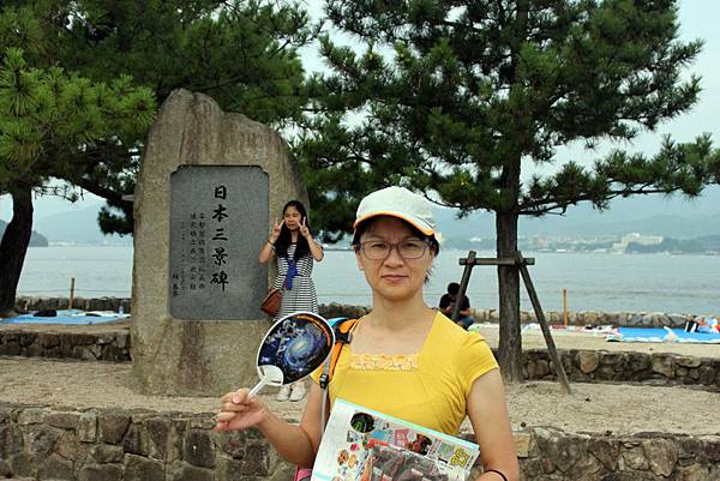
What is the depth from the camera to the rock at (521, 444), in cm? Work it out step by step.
Edges: (523, 431), (523, 457)
True span across the view ≈ 14.5 cm
Apparent span = 457 − 431 = 26 px
Focal length ≈ 750 px
Distance from the camera = focal length × true span ÷ apparent span = 750 × 14.5 ÷ 26 = 418.3 cm
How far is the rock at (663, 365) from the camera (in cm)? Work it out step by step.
Edges: (667, 354), (667, 378)
True span across the view ≈ 23.3 cm
Apparent span = 378 − 354 = 24 px
Distance from the camera = focal length × true span ÷ apparent span = 750 × 23.3 ÷ 24 = 728.1 cm
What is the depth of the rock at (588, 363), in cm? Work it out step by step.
Edges: (588, 350), (588, 373)
True span across the view ≈ 23.7 cm
Apparent span = 373 − 350 = 23 px
Distance from the camera = focal length × true span ÷ apparent span = 750 × 23.7 ÷ 23 = 772.8 cm
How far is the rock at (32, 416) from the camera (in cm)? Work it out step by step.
Edges: (19, 416), (45, 414)
True span across the view ≈ 16.3 cm
Apparent span = √((45 − 19)² + (416 − 414)²) = 26 px
Distance from the camera = focal length × true span ÷ apparent span = 750 × 16.3 ÷ 26 = 470.2 cm
